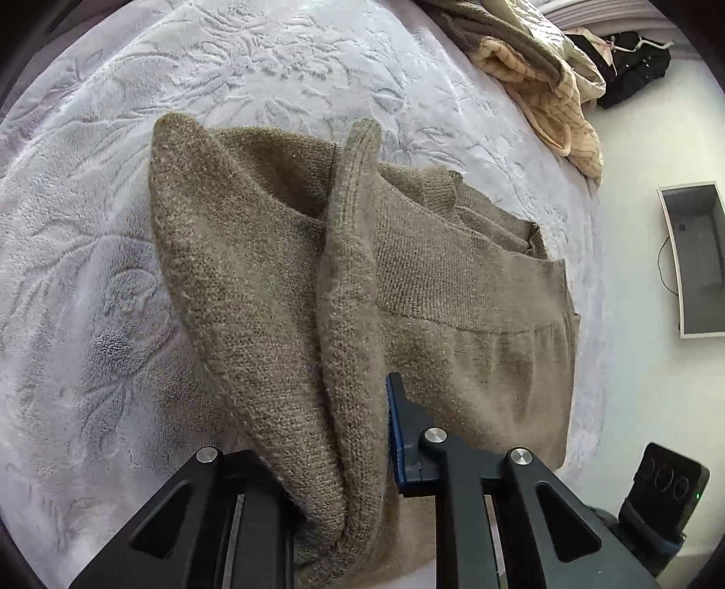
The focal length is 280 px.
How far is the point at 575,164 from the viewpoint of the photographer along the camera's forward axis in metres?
0.462

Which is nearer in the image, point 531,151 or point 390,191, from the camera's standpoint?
point 390,191

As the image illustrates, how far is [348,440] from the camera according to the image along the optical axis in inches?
2.89

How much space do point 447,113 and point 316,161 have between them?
0.168 metres

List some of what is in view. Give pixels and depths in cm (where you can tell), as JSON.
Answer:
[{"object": "taupe sweater", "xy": [453, 290], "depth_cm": 16.9}, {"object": "lilac bedspread", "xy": [227, 68]}]

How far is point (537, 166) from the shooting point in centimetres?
28.0

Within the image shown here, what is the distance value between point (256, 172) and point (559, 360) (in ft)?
1.048

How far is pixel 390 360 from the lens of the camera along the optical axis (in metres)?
0.140

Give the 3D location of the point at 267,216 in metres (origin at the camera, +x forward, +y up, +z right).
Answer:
(0.104, 0.037, -0.040)

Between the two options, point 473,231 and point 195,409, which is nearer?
point 195,409

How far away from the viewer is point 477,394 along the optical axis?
0.562 feet

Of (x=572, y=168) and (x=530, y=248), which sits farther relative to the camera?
(x=572, y=168)

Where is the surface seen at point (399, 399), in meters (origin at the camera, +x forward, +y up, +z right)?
(0.096, -0.033, 0.012)

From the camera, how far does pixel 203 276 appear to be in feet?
0.223

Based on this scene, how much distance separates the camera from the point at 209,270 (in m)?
0.070

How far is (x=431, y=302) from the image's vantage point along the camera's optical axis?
158 mm

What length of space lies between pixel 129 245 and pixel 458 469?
143 millimetres
